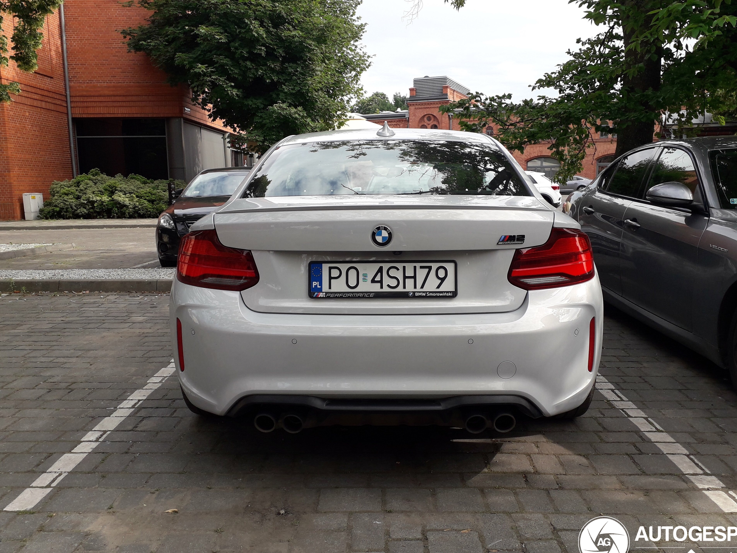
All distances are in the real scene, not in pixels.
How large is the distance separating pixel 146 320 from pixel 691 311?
487 cm

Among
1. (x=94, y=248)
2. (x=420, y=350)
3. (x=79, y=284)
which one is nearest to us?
(x=420, y=350)

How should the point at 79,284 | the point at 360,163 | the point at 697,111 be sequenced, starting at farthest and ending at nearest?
1. the point at 697,111
2. the point at 79,284
3. the point at 360,163

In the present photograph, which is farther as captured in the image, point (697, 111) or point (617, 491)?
point (697, 111)

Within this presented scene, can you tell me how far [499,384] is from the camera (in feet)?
8.87

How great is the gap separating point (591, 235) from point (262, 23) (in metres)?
19.5

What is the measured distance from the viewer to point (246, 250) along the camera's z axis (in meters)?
2.80

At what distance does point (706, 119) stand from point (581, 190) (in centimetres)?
1768

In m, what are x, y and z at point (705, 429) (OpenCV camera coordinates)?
(1.84, 0.83, 3.66)

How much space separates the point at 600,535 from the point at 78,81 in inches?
1083

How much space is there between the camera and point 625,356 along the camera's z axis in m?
5.14

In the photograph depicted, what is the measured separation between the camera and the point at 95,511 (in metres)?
2.81

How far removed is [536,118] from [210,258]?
28.7 feet

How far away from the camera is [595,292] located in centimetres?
294

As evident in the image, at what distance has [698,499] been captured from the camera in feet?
9.37

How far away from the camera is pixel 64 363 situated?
16.7 feet

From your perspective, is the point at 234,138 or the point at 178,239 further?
the point at 234,138

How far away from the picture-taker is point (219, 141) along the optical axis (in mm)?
32501

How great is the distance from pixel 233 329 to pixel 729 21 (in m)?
6.05

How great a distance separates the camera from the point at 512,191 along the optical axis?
10.6 ft

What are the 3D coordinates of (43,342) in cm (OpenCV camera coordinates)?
(-279, 57, 575)

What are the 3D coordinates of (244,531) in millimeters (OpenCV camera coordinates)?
(-487, 1000, 2634)

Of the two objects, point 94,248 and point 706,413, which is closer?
point 706,413
